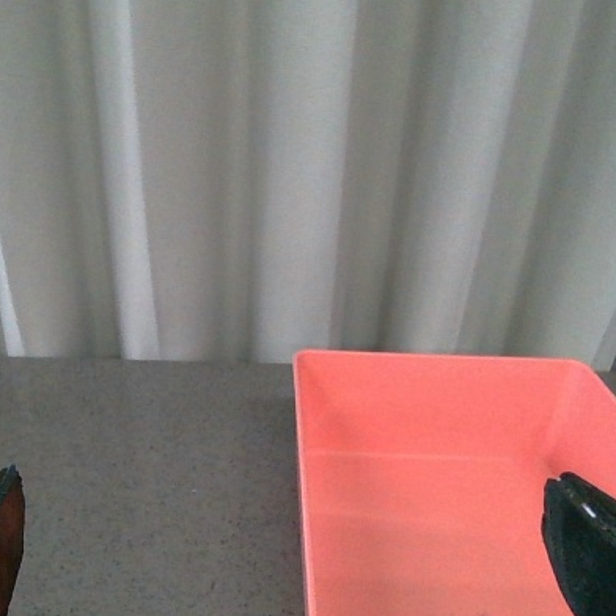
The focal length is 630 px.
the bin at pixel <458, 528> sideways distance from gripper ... 17.6 centimetres to the right
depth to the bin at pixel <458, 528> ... 48.8 centimetres
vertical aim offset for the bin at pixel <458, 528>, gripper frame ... 29.7 centimetres down
